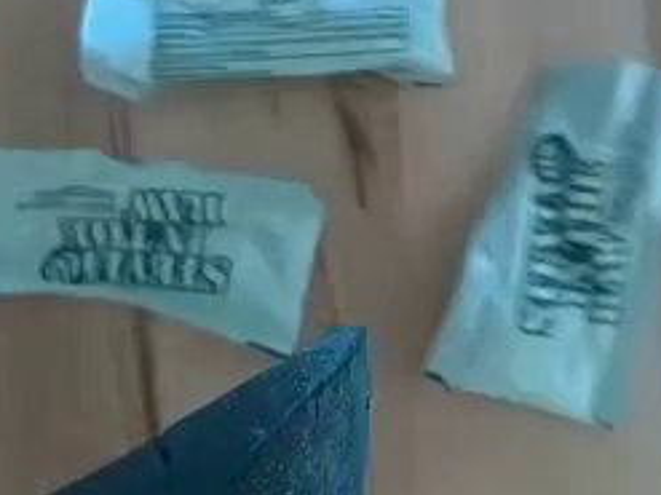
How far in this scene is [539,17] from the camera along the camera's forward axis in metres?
0.146

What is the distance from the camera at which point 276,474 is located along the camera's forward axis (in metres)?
0.080

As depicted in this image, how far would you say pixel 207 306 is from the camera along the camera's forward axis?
158mm

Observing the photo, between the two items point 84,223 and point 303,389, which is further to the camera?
point 84,223

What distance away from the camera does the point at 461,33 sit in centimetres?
14.9

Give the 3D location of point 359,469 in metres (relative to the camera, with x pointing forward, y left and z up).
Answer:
(0.103, -0.004, -0.026)

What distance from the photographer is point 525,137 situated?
14.5 cm

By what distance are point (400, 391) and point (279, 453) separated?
74 mm

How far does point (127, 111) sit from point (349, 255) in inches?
1.85

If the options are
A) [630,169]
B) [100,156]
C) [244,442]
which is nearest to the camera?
[244,442]

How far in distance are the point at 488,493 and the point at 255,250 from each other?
5.8cm

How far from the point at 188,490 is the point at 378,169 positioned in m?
0.090

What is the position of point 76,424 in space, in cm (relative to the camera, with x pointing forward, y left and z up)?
(16.7, 4.2, -3.1)

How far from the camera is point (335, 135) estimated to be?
15.4 centimetres

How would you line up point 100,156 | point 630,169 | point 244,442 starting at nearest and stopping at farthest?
point 244,442 < point 630,169 < point 100,156

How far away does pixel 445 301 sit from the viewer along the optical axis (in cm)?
15.0

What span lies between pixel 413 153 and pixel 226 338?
0.150ft

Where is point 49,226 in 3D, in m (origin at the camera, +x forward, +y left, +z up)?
(0.163, 0.046, 0.004)

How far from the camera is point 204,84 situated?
0.525ft

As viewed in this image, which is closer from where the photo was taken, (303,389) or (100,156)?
(303,389)

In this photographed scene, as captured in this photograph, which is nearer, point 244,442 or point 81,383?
point 244,442

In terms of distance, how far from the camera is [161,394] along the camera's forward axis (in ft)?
0.535

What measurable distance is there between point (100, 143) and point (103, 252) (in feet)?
0.065
